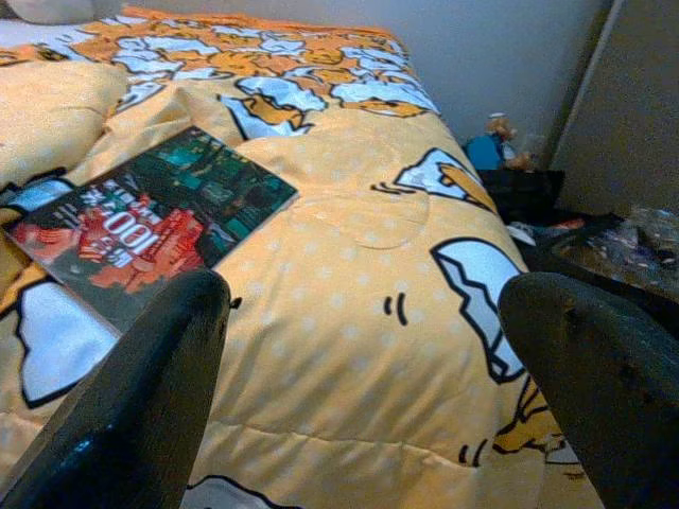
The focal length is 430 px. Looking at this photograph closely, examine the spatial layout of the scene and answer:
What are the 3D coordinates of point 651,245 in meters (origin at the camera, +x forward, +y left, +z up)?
(0.896, -0.657, 0.014)

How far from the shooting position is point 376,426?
325mm

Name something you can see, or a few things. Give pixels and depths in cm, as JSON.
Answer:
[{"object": "book", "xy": [139, 218], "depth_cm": 36.4}]

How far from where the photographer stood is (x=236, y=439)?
0.323 metres

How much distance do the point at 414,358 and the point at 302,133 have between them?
33.5 cm

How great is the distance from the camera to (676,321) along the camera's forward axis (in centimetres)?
81.9

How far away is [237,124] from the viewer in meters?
0.486

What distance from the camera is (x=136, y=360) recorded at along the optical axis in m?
0.063

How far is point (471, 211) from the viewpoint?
434 mm

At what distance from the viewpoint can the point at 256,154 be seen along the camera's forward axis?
46.2 cm

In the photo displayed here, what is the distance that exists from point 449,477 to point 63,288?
12.92 inches

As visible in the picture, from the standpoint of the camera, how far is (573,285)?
0.274 feet

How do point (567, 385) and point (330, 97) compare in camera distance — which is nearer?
point (567, 385)

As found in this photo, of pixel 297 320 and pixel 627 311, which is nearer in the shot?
pixel 627 311

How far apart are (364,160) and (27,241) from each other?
32.4 cm

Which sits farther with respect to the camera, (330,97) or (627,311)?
(330,97)

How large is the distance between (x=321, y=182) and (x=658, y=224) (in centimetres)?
83.5

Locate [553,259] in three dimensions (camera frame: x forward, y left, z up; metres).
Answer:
(0.895, -0.449, -0.015)
